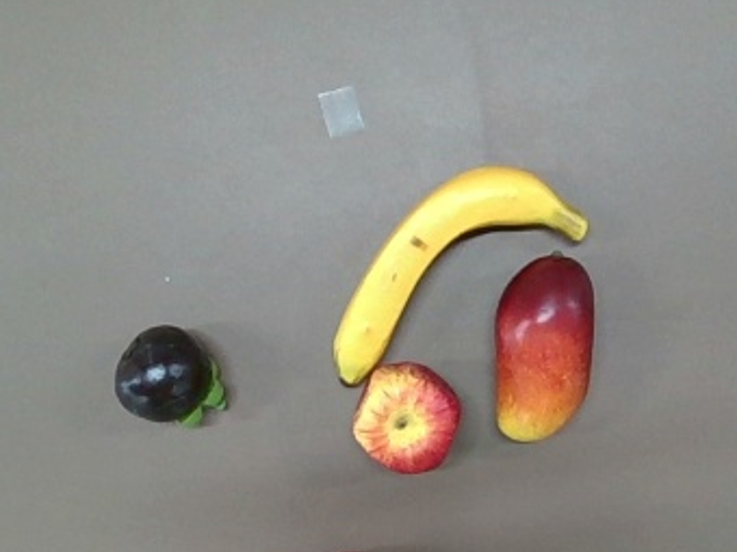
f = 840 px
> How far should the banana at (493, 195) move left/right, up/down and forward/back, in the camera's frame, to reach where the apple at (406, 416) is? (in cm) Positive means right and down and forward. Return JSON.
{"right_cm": -5.4, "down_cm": 13.9, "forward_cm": -0.4}
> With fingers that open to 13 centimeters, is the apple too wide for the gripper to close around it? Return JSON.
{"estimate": false}
